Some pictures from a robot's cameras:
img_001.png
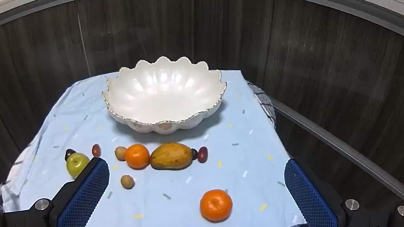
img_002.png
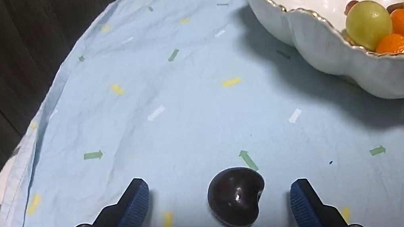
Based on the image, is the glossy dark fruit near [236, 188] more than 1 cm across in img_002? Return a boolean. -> true
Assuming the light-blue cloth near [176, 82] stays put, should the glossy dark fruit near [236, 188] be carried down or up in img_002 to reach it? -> up
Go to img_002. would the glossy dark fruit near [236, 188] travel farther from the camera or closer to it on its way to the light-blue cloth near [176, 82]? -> farther
